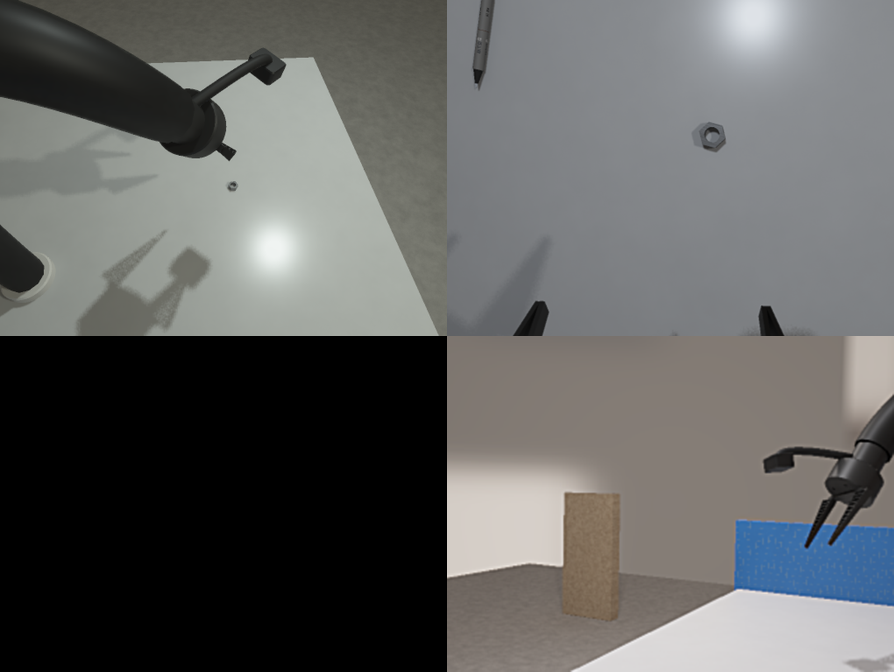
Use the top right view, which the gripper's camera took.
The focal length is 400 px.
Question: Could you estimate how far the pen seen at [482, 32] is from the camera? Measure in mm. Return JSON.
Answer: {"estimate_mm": 369}

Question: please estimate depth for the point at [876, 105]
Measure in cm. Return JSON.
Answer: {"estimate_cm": 30.7}

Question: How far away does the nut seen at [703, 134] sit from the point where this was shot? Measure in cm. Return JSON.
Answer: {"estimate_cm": 32.8}

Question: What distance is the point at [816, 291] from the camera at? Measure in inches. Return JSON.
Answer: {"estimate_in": 12.8}

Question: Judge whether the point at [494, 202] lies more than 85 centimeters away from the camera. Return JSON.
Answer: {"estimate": false}

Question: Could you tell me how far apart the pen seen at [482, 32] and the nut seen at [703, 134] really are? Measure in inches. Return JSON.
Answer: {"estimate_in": 8.8}

